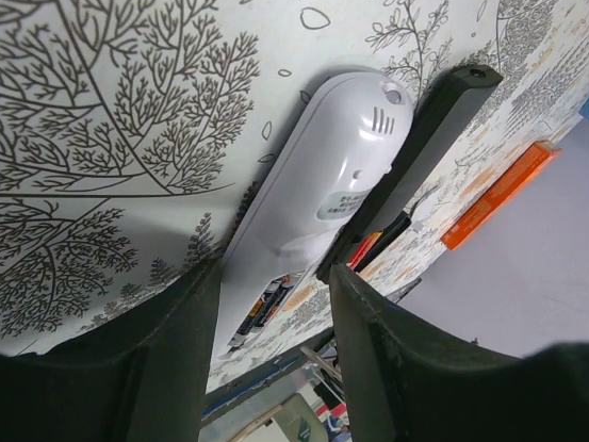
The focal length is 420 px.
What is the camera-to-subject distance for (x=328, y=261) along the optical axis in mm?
252

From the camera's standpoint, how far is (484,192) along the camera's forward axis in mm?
543

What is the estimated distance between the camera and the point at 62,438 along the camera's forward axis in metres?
0.047

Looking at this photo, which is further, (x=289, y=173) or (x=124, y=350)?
(x=289, y=173)

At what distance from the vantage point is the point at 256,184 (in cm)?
13.4

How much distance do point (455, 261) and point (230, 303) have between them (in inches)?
30.85

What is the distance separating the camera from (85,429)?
2.07 inches

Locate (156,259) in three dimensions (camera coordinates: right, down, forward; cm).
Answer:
(-4.2, 1.2, 12.6)

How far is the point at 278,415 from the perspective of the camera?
1010mm

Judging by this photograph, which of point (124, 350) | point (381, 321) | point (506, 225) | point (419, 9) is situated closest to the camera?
point (124, 350)

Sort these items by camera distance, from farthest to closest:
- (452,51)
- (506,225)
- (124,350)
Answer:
(506,225), (452,51), (124,350)

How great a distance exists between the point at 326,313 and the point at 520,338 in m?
0.562

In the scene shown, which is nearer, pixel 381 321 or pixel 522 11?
pixel 381 321

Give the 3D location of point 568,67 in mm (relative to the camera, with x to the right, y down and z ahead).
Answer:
(206, -115, 319)

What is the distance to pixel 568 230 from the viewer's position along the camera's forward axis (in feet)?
2.462

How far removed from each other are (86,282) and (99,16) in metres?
0.073

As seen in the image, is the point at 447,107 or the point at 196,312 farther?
the point at 447,107

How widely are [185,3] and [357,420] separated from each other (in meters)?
0.094

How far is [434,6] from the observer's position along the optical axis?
12.6 centimetres

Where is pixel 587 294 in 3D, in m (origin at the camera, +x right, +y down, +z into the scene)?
(0.511, 0.128, 0.741)

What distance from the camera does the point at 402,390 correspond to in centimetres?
6.4

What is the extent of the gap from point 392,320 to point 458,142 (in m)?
0.204

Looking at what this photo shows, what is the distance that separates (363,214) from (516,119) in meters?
0.196
